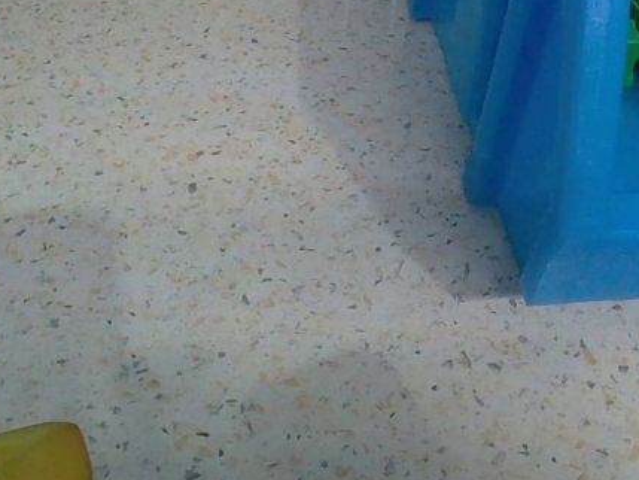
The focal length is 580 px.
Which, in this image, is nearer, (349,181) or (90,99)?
(349,181)

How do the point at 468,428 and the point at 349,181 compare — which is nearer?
the point at 468,428

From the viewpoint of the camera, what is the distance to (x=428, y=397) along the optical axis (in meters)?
0.172

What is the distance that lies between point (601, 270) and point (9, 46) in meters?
0.284

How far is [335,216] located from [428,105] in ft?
0.266

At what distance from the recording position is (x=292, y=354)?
0.596 ft

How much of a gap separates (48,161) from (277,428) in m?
0.146

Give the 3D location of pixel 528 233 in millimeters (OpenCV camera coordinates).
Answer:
(68, -2, 185)

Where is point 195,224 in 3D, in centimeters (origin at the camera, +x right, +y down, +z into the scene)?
(-4.5, -0.6, 21.7)

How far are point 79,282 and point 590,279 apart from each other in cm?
16.2

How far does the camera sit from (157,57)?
0.286 m

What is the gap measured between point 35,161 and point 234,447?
0.481 feet

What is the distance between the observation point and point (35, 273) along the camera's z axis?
0.666 feet

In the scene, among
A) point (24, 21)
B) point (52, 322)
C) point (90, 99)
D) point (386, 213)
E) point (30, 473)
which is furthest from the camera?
point (24, 21)

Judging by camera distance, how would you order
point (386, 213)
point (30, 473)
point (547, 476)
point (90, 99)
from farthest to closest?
point (90, 99)
point (386, 213)
point (547, 476)
point (30, 473)

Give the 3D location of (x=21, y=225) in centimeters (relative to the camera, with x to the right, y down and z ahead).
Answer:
(-10.7, -0.5, 21.7)

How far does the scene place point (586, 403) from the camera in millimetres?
169

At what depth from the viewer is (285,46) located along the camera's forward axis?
0.959 ft

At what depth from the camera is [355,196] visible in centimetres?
22.5

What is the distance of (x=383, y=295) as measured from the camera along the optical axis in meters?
0.195

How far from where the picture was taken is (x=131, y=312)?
19.2cm

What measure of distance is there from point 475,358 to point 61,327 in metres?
0.131

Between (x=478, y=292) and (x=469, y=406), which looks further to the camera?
(x=478, y=292)
